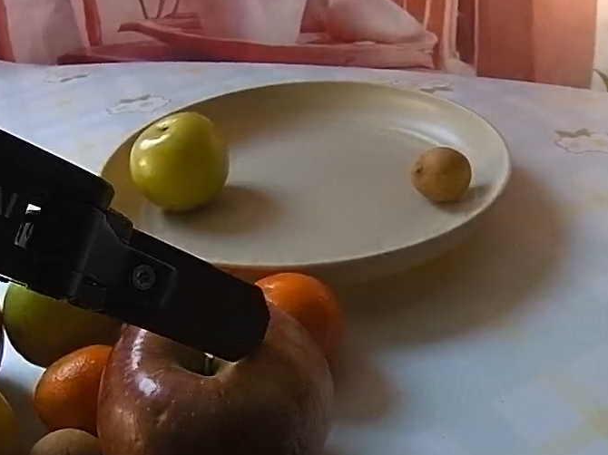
Q1. Which way, right or left in the camera's view, would the green fruit near column 177, row 157 move if kicked on the side turned toward the small brown fruit near column 439, row 173?
A1. Left

Q2. Which would need a bigger patch of clear table to be put down, the green fruit near column 177, row 157 or the small brown fruit near column 439, row 173?
A2. The green fruit

Q3. If the small brown fruit near column 439, row 173 is dragged toward the green fruit near column 177, row 157, which side of the small brown fruit near column 439, row 173 leads, right or left?
A3. Left

